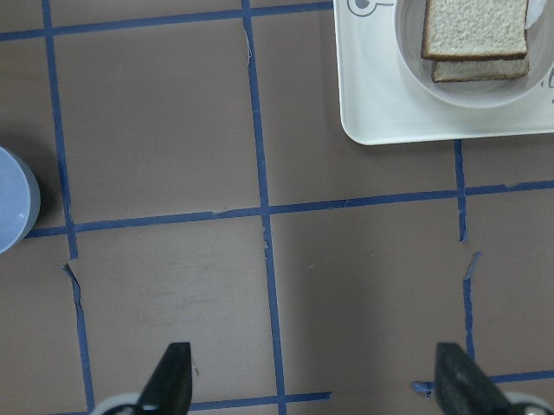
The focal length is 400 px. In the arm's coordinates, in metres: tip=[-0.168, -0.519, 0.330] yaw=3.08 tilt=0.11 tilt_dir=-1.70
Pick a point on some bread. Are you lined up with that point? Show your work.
Bread: at (474, 28)
Going straight down, the gripper lands at: (290, 254)
Gap right in the image ≈ 0.206 m
Gap up in the image ≈ 0.250 m
Image right, in the arm's axes = (cos(yaw), sin(yaw)) = (cos(3.08), sin(3.08)) = (-0.998, 0.062)
Image up, in the arm's axes = (-sin(yaw), cos(yaw)) = (-0.062, -0.998)
Move = gap right * image right + gap up * image up = 0.206 * (-0.998, 0.062) + 0.250 * (-0.062, -0.998) = (-0.221, -0.237) m
Target = tip + move = (-0.168, -0.519) + (-0.221, -0.237) = (-0.389, -0.756) m
Length of the move = sqrt((-0.221)^2 + (-0.237)^2) = 0.324 m
Lined up (within 0.02 m)? 0.324 >= 0.02, so no
